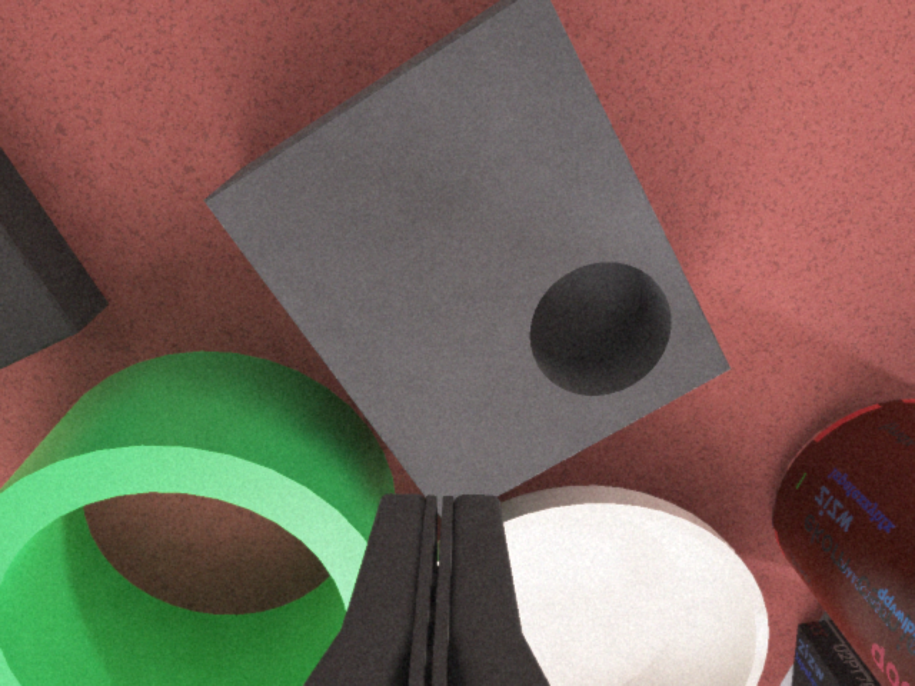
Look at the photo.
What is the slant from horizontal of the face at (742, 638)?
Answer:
Roughly 79°.
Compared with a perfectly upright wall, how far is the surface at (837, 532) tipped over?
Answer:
Roughly 0°.
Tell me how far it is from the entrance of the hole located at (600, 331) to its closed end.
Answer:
Roughly 2.2 cm.
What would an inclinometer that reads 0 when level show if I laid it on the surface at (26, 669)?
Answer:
Roughly 90°.
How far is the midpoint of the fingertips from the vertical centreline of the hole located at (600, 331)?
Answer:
Roughly 4.1 cm.
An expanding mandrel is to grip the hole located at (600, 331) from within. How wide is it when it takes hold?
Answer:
Roughly 3.0 cm.
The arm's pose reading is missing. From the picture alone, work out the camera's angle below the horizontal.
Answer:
Roughly 67°.
